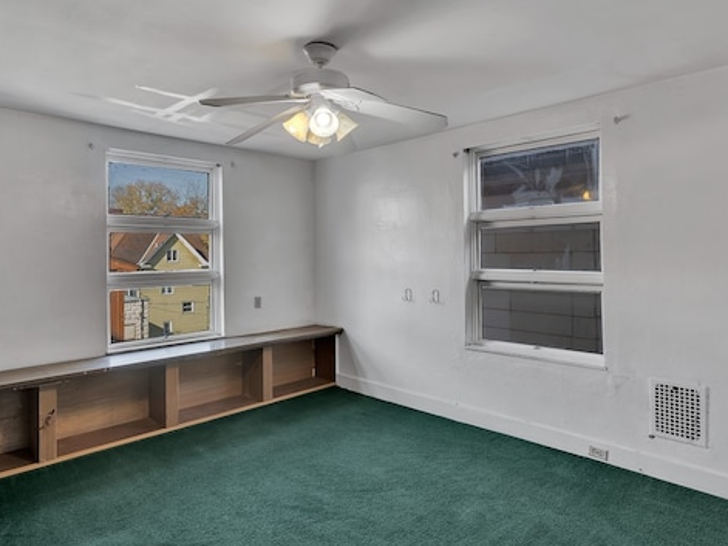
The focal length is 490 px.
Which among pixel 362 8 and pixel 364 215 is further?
pixel 364 215

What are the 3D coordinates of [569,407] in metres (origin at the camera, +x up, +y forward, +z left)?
(-0.89, 3.39, -1.36)

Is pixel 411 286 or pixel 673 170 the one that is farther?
pixel 411 286

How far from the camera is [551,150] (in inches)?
140

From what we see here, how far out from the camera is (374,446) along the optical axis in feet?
11.3

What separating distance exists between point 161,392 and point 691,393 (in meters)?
3.46

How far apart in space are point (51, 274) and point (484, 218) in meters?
3.17

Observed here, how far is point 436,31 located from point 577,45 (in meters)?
0.73

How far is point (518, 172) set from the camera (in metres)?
3.74

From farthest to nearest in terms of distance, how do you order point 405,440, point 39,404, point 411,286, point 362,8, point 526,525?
1. point 411,286
2. point 405,440
3. point 39,404
4. point 526,525
5. point 362,8

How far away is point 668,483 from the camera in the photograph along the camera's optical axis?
9.66 ft

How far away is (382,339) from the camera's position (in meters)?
4.52

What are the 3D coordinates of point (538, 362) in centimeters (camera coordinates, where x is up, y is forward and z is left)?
(-62, 353, -121)

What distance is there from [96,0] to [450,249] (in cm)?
291

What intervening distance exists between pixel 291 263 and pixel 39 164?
233cm

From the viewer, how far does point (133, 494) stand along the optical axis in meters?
2.74

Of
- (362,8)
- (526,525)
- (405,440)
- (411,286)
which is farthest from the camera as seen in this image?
(411,286)

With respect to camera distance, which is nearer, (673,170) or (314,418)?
(673,170)

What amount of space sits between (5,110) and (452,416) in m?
3.86

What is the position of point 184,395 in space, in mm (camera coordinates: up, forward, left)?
(-1010, 4074, 1492)

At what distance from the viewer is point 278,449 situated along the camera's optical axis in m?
3.37

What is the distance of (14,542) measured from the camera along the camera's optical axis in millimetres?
2269

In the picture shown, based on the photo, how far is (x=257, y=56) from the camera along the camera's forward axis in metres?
2.37
